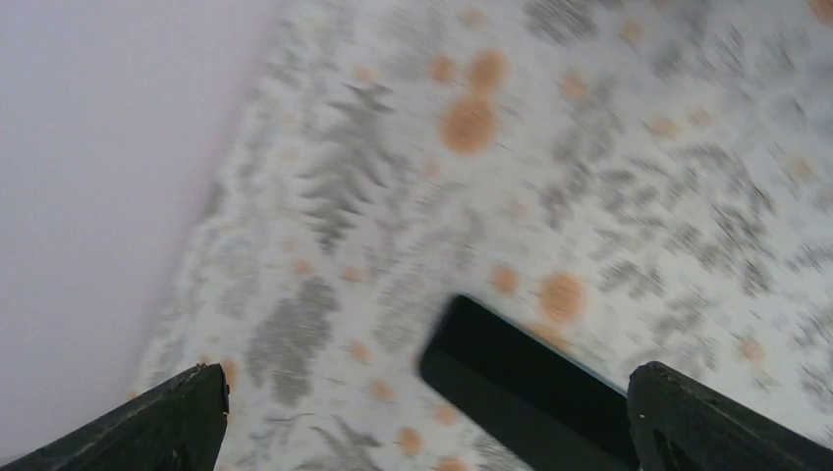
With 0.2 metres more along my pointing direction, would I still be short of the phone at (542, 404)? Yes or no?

no

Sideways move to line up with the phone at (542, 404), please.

2.9 inches to the right

